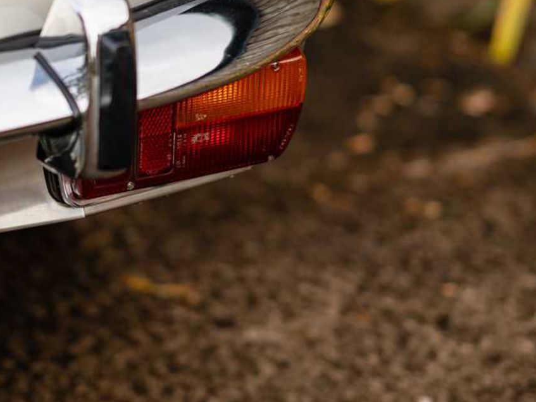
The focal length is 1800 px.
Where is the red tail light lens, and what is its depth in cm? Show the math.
Location: (212, 131)
Opposite edges: (71, 197), (305, 85)
Span in pixels = √((305 - 71)² + (197 - 85)²) = 259 px
Real span ≈ 21.8 cm
Depth = focal length × real span / span in pixels = 1800 × 21.8 / 259 = 151.5 cm
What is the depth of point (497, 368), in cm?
189.2
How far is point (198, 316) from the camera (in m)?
2.00
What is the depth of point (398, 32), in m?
2.78
